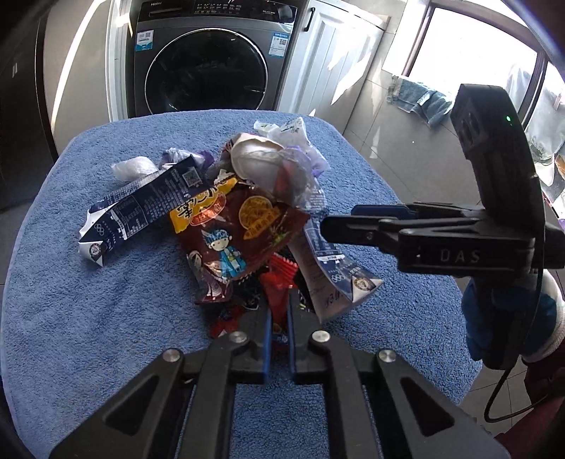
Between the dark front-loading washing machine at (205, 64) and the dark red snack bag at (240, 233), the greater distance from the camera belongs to the dark front-loading washing machine.
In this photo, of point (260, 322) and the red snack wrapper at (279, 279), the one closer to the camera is point (260, 322).
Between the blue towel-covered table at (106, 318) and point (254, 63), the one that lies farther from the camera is point (254, 63).
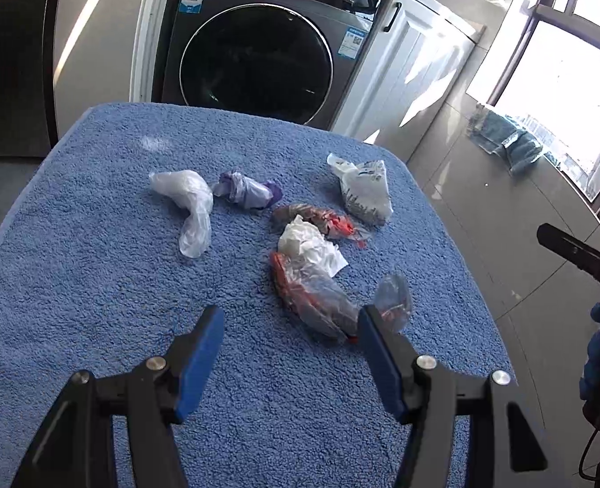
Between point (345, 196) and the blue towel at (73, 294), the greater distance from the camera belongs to point (345, 196).
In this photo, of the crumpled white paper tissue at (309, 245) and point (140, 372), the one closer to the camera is point (140, 372).
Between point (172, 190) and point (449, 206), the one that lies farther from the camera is point (449, 206).
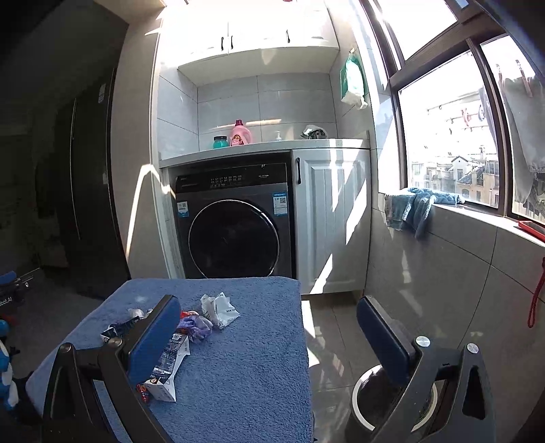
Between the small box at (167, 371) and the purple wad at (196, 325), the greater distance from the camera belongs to the purple wad.
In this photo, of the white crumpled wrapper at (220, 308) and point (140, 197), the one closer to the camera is the white crumpled wrapper at (220, 308).
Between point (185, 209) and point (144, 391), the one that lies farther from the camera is point (185, 209).
